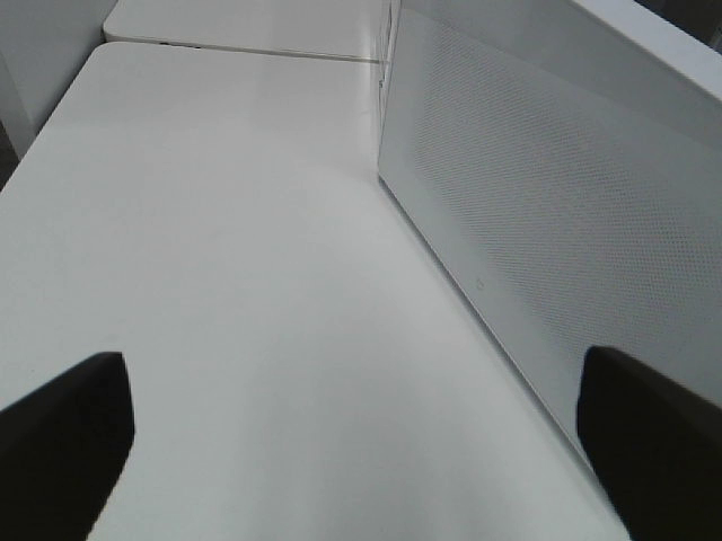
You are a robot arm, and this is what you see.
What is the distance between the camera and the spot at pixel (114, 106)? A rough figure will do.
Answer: ~600 millimetres
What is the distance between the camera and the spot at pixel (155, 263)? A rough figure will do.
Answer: ~459 millimetres
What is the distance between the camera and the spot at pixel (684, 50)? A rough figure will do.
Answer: ~248 millimetres
